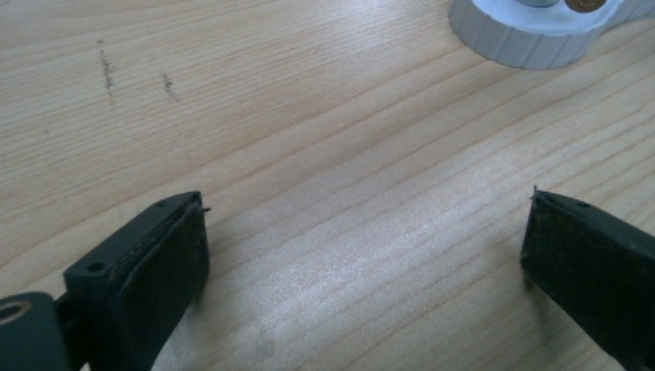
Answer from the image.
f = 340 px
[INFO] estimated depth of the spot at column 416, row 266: 9.6 cm
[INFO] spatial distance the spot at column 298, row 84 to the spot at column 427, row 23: 6.3 cm
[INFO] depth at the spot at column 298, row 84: 12.8 cm
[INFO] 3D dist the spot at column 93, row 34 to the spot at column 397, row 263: 15.5 cm
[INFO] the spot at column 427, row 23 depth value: 14.2 cm
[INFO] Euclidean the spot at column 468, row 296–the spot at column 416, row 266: 1.6 cm
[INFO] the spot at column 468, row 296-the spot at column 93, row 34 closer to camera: the spot at column 468, row 296
